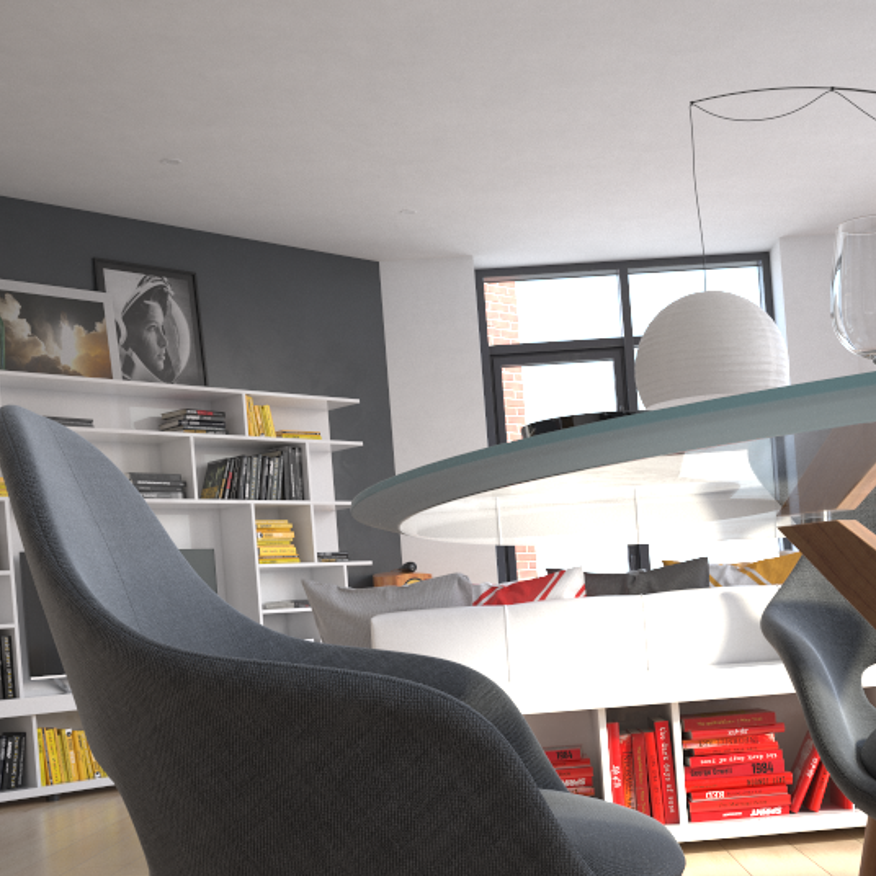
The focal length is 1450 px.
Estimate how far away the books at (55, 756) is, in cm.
697.3
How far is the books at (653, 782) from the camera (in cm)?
410.4
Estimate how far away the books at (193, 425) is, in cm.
783.3
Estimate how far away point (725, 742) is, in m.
4.11
